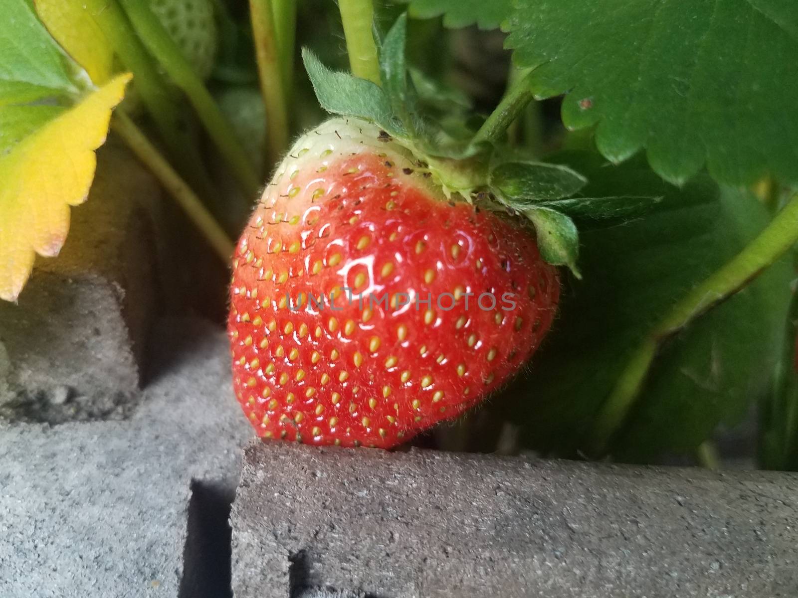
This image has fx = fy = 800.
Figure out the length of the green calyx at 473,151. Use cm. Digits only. 3.8
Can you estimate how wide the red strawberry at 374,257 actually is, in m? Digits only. 0.037
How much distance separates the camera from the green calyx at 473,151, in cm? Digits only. 8.1
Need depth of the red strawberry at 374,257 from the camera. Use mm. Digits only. 86
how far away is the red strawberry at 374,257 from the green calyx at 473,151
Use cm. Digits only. 1.6
